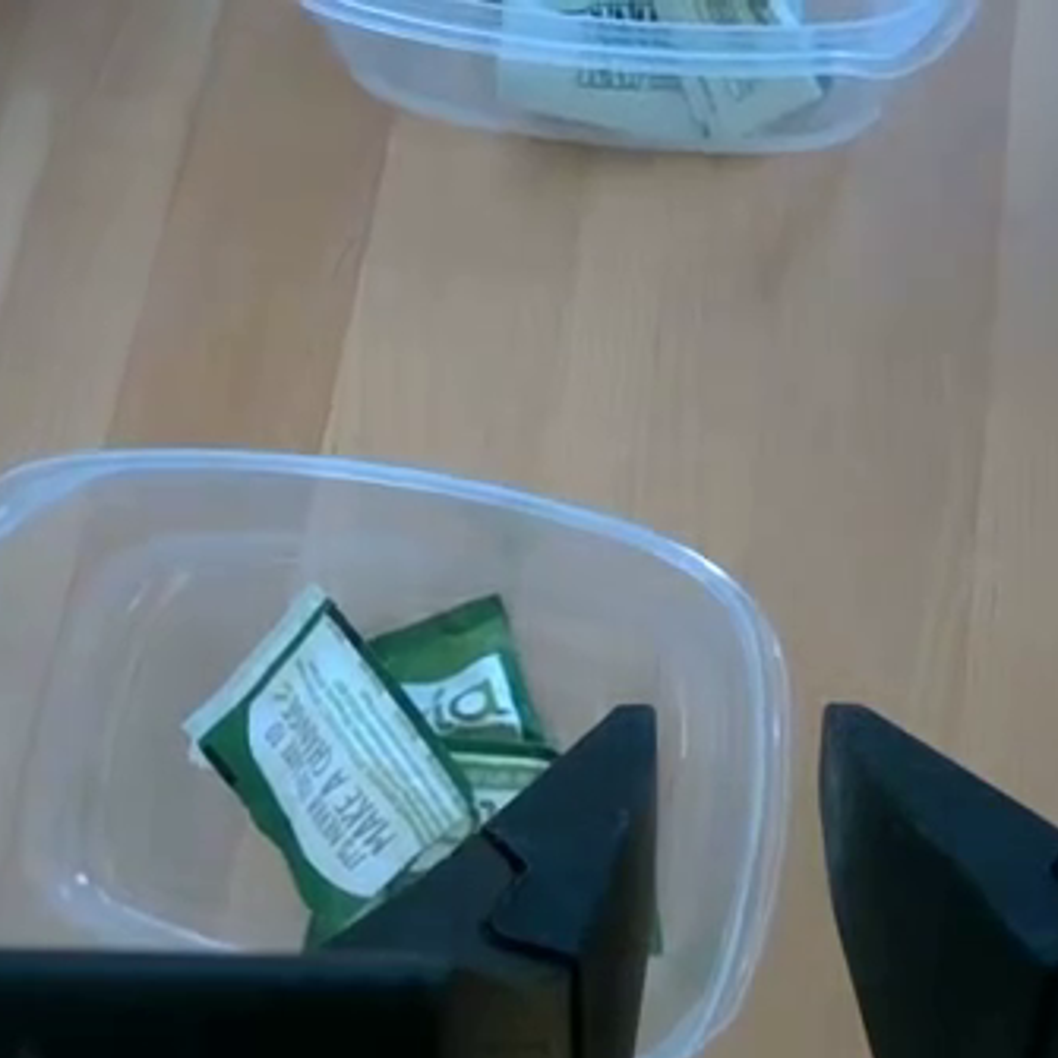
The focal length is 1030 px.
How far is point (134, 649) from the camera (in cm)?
21.1
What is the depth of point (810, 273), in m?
0.23
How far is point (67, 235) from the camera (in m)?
0.23
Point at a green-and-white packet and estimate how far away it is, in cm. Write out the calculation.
Pixel: (326, 753)
Endpoints: (250, 810), (406, 698)
Size in pixels = √((406 − 250)² + (810 − 698)²) = 192 px
True size ≈ 3.7 cm
Distance = focal length × true size / size in pixels = 1030 × 3.7 / 192 = 19.8 cm
